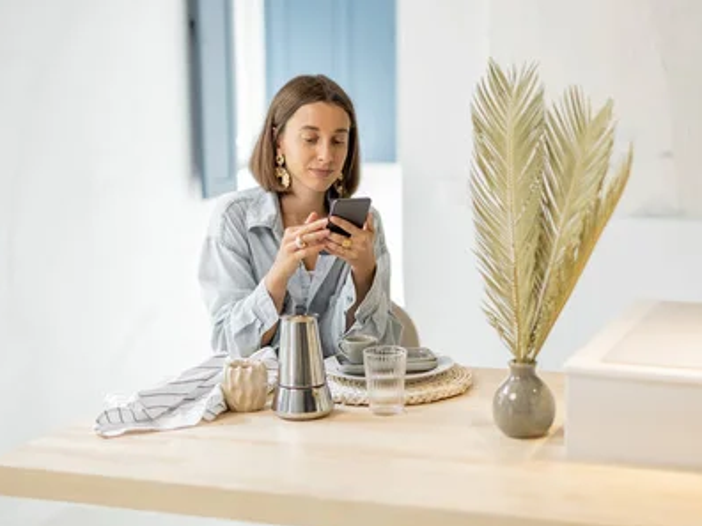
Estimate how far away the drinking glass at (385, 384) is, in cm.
254.5
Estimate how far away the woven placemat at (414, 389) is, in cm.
267.6
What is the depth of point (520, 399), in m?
2.38
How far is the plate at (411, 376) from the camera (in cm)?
273.4
